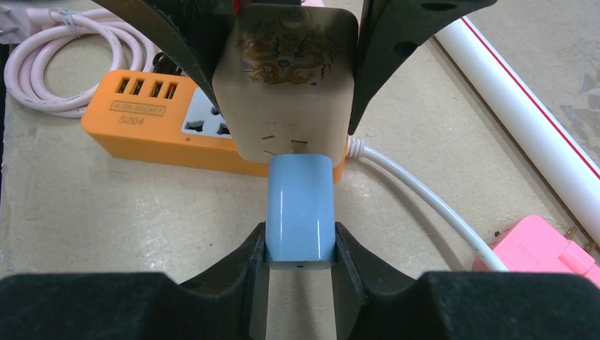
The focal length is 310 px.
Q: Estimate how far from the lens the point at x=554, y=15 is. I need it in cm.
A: About 28.3 cm.
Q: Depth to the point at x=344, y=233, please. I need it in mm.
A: Somewhere near 122 mm.
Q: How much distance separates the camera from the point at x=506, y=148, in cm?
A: Its depth is about 21.3 cm.
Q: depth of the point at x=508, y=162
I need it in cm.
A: 20.8 cm or so.
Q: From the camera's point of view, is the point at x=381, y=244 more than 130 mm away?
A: yes
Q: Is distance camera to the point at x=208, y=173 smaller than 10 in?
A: yes
